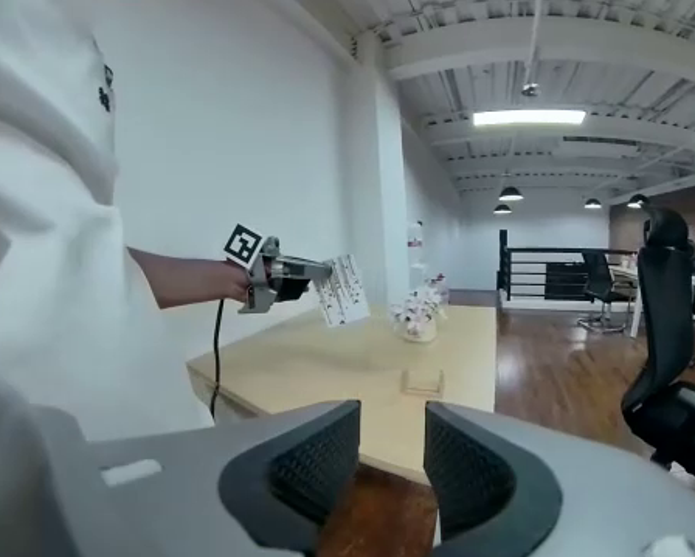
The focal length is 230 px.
Need depth of the holder at (422, 382) from the camera. Measure in cm. Answer in JSON.
Answer: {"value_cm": 50.4}
Between the card at (340, 287) and the spot at pixel (563, 211), which is at greater depth? Answer in JSON.
Answer: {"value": "spot at pixel (563, 211)"}
At what distance from the camera does the spot at pixel (410, 478) appear? Measure in cm. Answer in JSON.
Answer: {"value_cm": 31.2}
Estimate the distance between the camera and the spot at pixel (335, 312). Measure in cm. Answer in JSON.
Answer: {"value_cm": 43.9}
